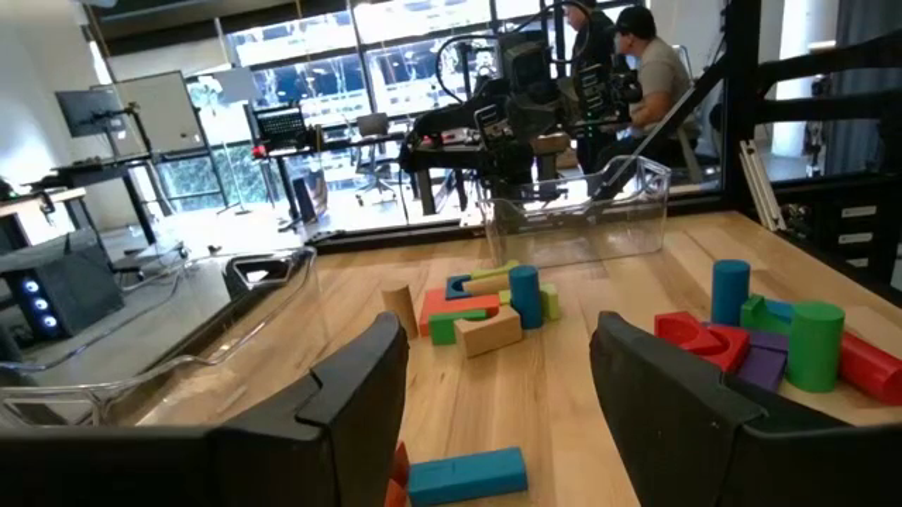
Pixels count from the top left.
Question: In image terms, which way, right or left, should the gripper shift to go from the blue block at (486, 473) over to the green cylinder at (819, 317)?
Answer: right

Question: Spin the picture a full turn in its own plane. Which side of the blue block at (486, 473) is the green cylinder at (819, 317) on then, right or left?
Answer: right

